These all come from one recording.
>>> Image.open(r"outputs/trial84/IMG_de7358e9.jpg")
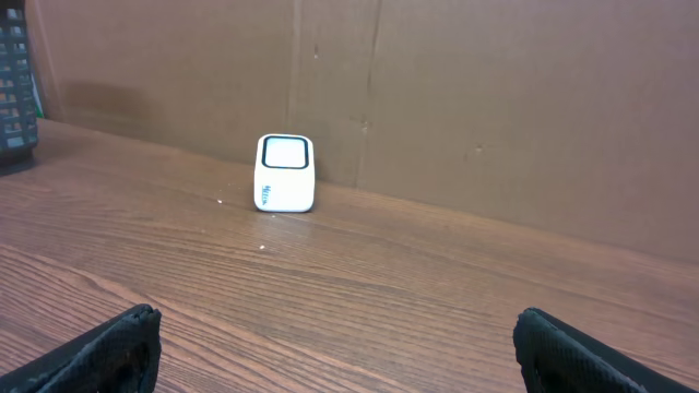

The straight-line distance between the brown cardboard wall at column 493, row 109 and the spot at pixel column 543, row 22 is 13.0 cm.
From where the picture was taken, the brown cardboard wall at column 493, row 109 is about 54.1 cm away.
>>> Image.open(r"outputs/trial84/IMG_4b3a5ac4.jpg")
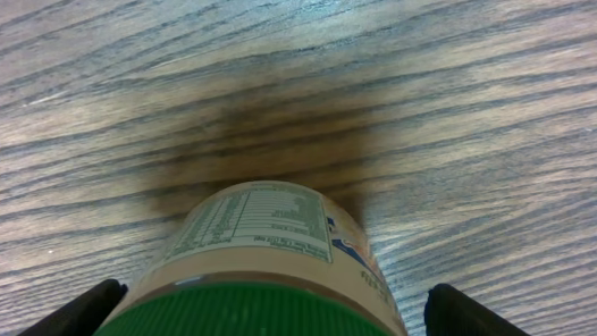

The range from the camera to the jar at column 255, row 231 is 7.6 cm.
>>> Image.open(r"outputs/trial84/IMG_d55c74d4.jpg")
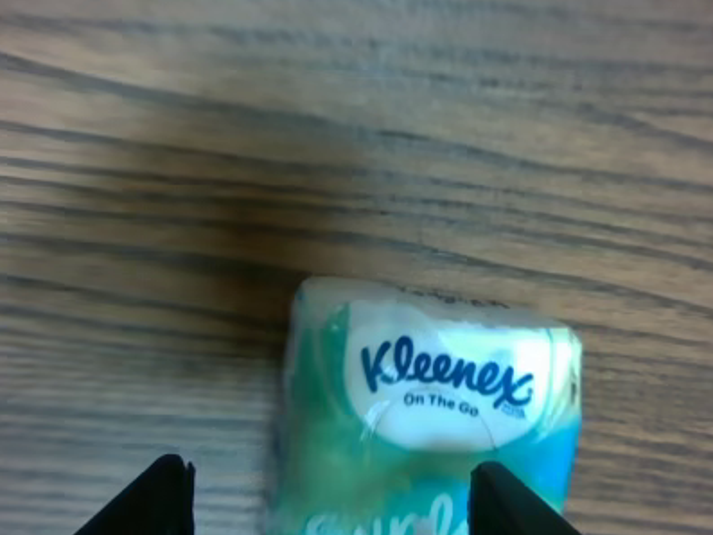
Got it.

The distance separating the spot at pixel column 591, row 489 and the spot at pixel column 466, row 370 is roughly 6.0 cm.
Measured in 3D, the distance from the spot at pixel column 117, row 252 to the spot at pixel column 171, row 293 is 1.3 cm.
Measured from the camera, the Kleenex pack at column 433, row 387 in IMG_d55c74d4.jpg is 10.2 cm away.
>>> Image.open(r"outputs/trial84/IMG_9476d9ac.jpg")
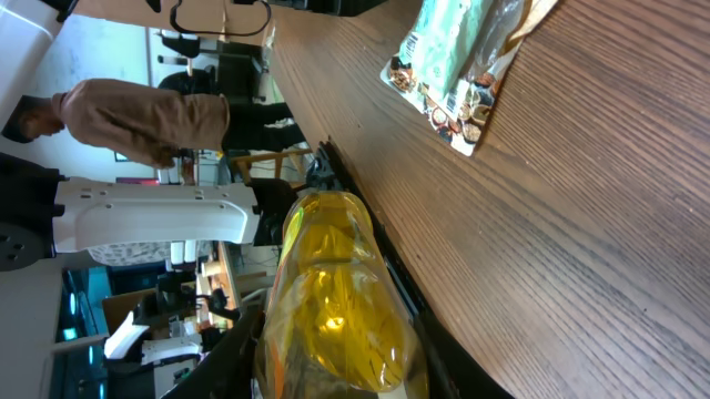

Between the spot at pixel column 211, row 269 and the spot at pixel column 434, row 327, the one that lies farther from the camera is the spot at pixel column 211, row 269.
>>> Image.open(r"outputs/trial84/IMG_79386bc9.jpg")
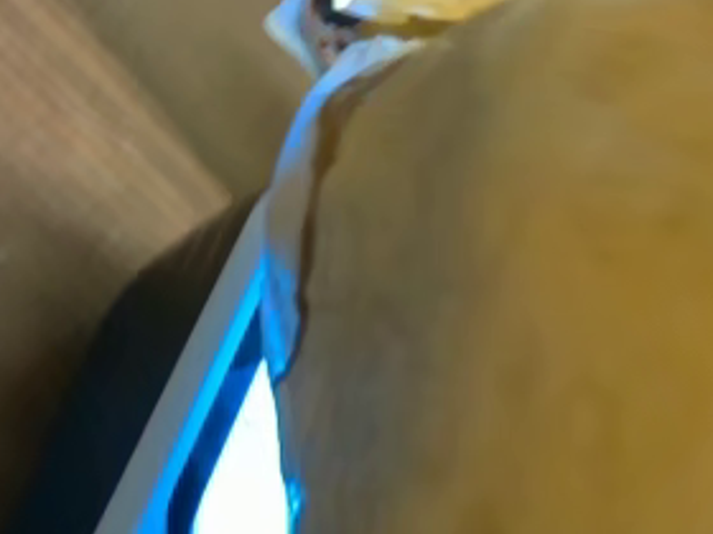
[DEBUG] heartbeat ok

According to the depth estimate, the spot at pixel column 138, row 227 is 25.1 cm from the camera.
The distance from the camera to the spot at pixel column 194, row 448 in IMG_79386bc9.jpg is 14.8 cm.
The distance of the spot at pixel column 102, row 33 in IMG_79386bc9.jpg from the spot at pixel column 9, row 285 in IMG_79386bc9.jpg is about 9.7 cm.
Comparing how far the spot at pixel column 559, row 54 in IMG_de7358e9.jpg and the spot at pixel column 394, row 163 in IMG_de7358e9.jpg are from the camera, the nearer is the spot at pixel column 559, row 54 in IMG_de7358e9.jpg.
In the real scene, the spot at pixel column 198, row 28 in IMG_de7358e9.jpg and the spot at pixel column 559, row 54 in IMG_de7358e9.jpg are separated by 60.4 cm, point to point.
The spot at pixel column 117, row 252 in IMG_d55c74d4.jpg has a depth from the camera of 11.5 cm.
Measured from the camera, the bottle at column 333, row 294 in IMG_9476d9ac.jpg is 8.3 cm away.
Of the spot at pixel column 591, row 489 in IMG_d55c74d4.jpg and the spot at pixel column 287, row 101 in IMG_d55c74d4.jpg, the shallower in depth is the spot at pixel column 287, row 101 in IMG_d55c74d4.jpg.
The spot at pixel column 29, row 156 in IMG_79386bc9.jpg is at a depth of 23.4 cm.
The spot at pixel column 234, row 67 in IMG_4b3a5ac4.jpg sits 10.9 cm from the camera.
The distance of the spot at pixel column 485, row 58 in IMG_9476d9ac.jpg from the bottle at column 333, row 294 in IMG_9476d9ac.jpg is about 28.4 cm.
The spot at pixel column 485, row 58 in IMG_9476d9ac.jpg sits 30.1 cm from the camera.
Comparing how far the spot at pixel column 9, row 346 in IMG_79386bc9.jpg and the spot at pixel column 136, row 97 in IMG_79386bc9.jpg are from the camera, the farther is the spot at pixel column 136, row 97 in IMG_79386bc9.jpg.
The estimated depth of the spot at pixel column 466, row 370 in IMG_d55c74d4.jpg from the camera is 10.2 cm.
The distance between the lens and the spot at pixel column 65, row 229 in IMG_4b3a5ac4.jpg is 12.0 cm.
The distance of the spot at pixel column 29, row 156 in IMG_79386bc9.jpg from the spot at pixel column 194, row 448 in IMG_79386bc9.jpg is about 12.2 cm.
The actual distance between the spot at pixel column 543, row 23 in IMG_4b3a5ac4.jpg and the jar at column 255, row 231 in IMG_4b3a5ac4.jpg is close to 10.1 cm.
